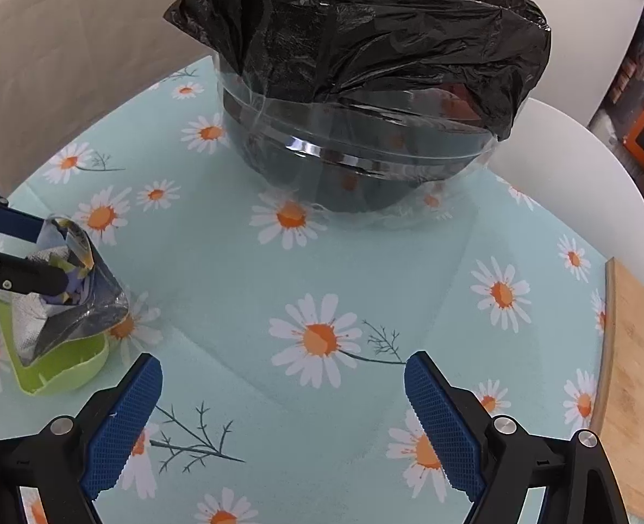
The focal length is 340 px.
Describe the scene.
A table with a daisy-print cover holds a clear rounded container with black plastic over its top. On the left, a dark gripper is at a crumpled silvery packet above a light green container. Part of a wooden board shows on the right, and two black gripper fingers with blue pads reach in from the bottom.
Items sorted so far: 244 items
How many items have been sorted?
244 items have been sorted so far.
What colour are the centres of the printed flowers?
The centres of the printed flowers are orange.
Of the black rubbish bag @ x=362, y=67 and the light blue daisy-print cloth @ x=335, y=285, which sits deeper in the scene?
The light blue daisy-print cloth
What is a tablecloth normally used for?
It is used to cover and protect a table.
